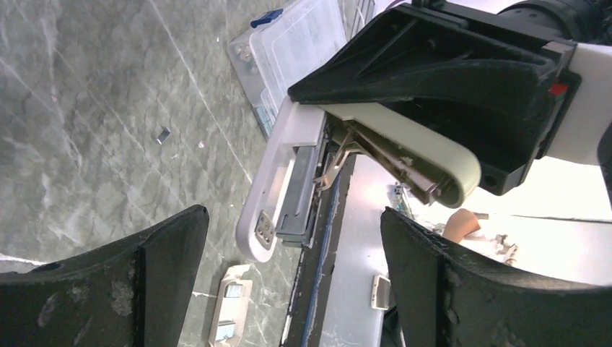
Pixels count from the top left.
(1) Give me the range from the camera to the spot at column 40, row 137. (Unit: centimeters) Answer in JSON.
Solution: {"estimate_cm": 17}
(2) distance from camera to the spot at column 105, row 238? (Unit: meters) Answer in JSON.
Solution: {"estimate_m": 0.20}
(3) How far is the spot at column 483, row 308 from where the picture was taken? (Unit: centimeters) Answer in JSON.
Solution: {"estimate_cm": 6}
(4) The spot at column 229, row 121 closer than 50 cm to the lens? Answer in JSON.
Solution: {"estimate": true}
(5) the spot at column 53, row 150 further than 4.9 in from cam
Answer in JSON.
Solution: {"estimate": true}
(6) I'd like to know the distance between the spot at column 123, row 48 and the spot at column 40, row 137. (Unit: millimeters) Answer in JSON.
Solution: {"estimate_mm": 78}
